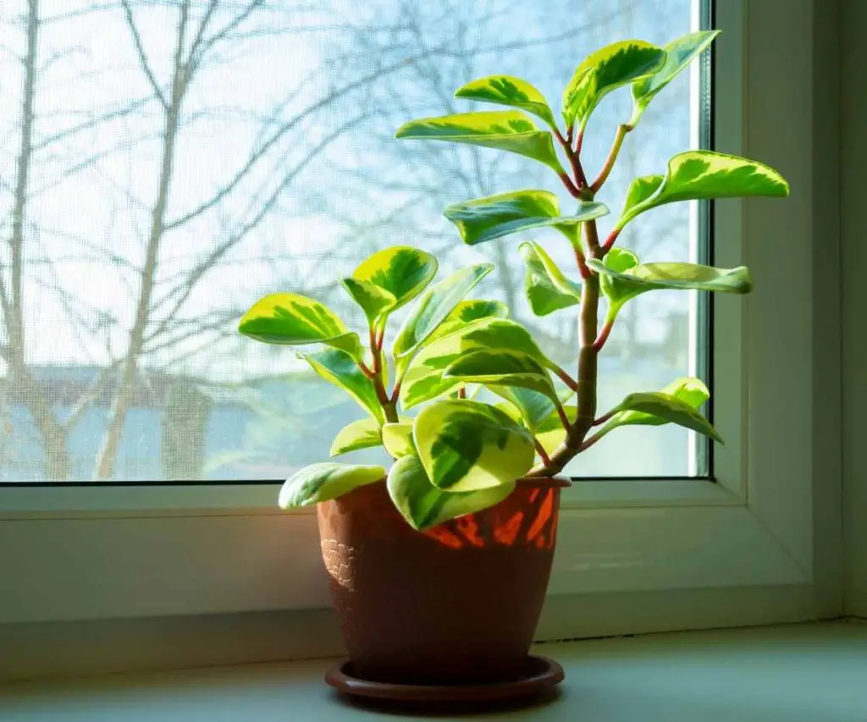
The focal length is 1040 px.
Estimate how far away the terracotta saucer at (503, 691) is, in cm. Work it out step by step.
Edges: (330, 687), (564, 677)
True span: about 14.0 cm
Apparent span = sqrt((564 - 330)^2 + (687 - 677)^2) = 234 px
Distance = focal length * true span / apparent span = 1040 * 14.0 / 234 = 62.2 cm
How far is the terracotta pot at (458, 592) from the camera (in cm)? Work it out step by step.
Edges: (320, 547), (556, 547)
True span: about 14.4 cm
Apparent span = 556 - 320 = 236 px
Distance = focal length * true span / apparent span = 1040 * 14.4 / 236 = 63.5 cm
